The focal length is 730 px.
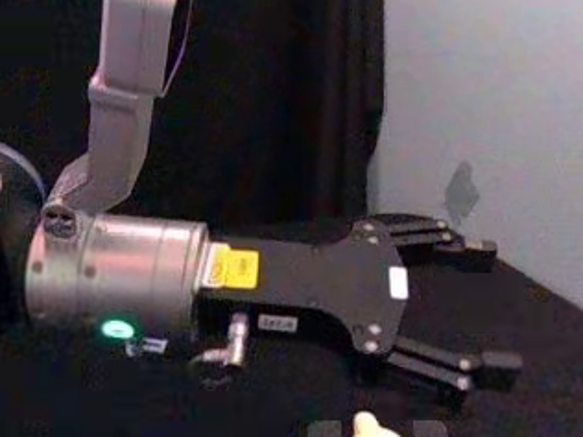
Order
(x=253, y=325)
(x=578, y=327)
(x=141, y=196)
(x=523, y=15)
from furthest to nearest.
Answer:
1. (x=141, y=196)
2. (x=523, y=15)
3. (x=578, y=327)
4. (x=253, y=325)

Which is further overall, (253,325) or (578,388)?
(578,388)

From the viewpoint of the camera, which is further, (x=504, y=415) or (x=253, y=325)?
(x=504, y=415)

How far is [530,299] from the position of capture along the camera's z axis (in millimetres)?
653

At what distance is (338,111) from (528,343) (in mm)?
491

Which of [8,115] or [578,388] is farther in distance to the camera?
[8,115]

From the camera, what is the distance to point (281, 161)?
102.2 centimetres

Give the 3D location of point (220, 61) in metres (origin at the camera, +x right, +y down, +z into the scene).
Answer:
(-0.091, -0.204, 0.953)

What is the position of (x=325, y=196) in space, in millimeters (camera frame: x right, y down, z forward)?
(49, -31, 1010)

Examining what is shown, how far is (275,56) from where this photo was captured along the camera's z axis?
97.8 cm

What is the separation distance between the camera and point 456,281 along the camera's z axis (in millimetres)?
694

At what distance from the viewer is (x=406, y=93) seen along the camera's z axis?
91.6 centimetres

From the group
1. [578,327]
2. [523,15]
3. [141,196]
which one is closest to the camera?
[578,327]

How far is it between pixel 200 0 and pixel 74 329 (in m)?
0.665

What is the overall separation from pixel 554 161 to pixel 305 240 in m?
0.300

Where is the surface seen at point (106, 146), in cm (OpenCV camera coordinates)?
(-7.2, -2.8, 29.0)

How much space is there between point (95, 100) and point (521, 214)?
53.6 centimetres

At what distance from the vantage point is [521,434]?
0.455 metres

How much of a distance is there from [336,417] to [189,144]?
56.7 cm

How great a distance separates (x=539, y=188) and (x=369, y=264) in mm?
387

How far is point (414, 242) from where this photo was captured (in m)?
0.377

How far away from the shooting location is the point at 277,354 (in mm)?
562

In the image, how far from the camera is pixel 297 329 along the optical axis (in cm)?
34.0
